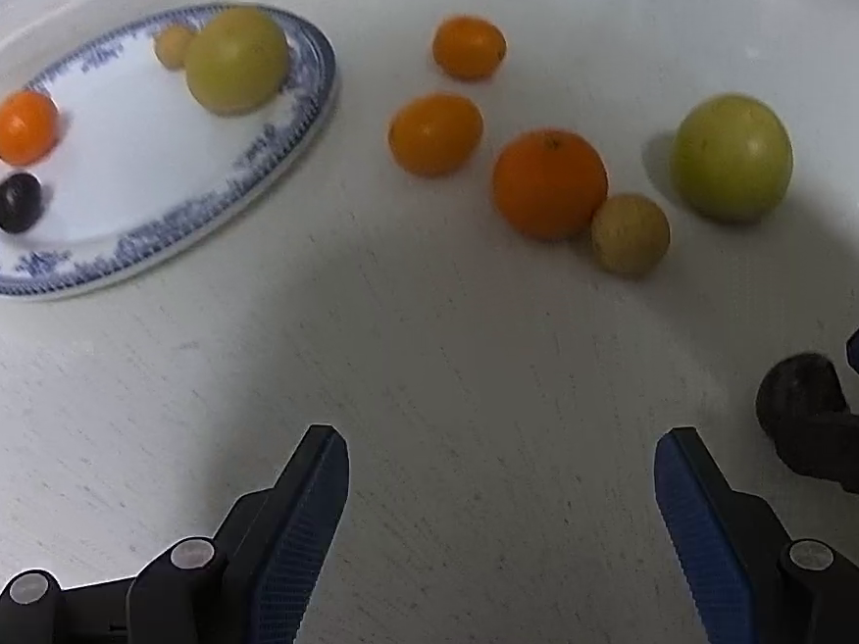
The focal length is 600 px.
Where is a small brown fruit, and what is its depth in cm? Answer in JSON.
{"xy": [631, 233], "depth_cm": 19.2}
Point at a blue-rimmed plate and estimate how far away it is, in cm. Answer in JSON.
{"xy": [136, 246], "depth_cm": 19.4}
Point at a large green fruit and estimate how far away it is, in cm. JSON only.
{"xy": [732, 158], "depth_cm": 20.3}
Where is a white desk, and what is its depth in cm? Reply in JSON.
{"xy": [470, 403], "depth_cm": 17.7}
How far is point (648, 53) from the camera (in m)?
0.31
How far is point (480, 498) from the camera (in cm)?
15.9
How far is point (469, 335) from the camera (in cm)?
19.1
